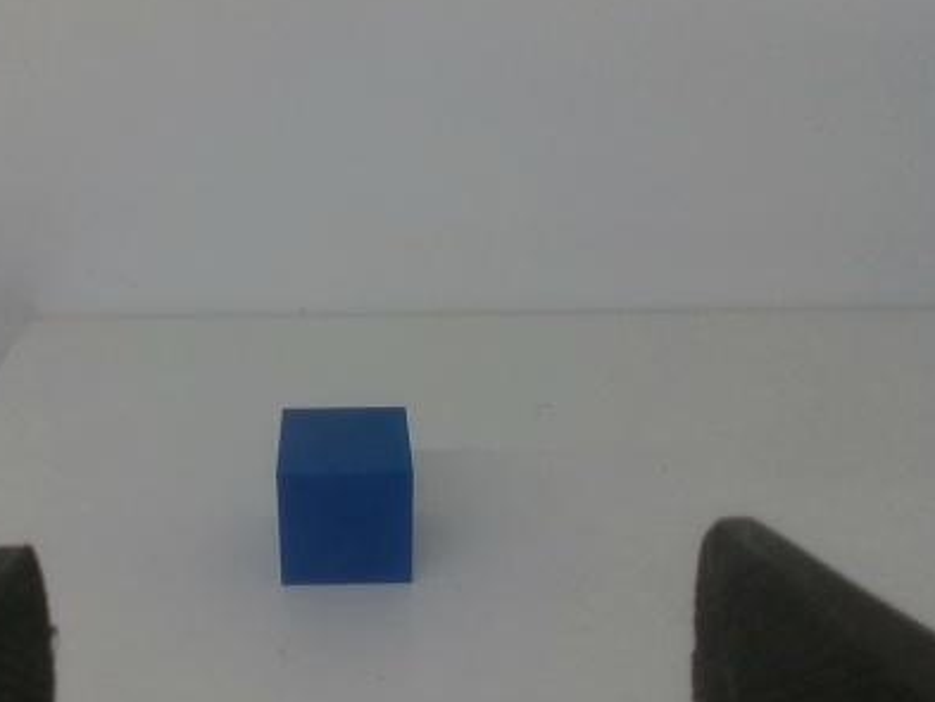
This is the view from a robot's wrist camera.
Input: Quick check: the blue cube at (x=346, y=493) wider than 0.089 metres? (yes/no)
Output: No
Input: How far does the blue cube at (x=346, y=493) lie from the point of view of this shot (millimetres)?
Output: Approx. 402 millimetres
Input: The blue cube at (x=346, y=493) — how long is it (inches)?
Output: Approx. 3 inches
